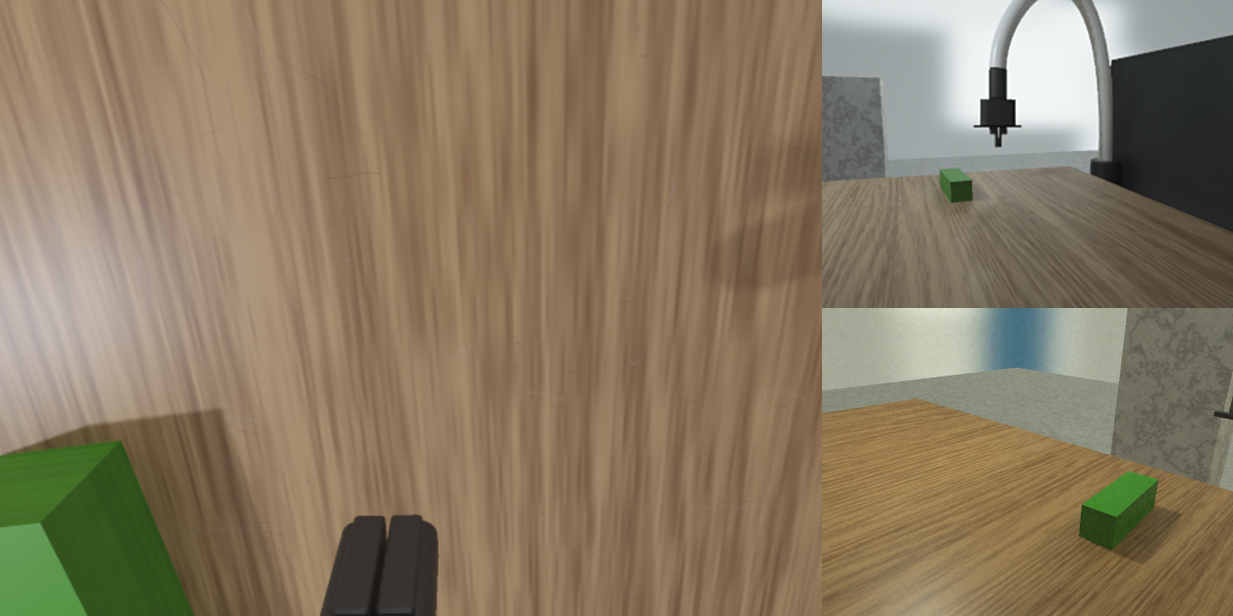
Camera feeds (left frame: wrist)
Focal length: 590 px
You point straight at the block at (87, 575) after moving 0.097 meters to the left and 0.052 meters down.
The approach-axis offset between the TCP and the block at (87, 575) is 0.050 meters.
